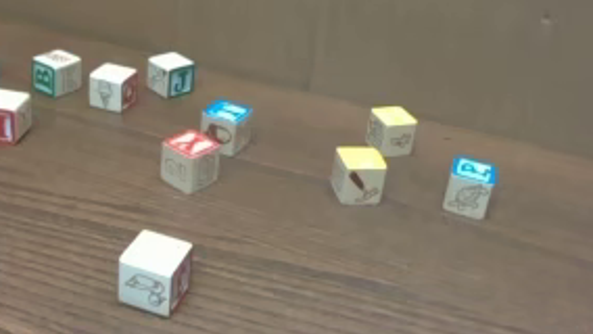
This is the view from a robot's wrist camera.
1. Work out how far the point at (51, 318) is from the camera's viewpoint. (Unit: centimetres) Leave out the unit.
35.9
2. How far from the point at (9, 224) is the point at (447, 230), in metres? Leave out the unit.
0.289
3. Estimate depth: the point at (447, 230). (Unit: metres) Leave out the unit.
0.479
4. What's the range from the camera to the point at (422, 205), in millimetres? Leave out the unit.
505
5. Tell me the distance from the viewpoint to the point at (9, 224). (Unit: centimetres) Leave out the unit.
42.1
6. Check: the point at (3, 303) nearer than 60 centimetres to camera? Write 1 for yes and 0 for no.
1
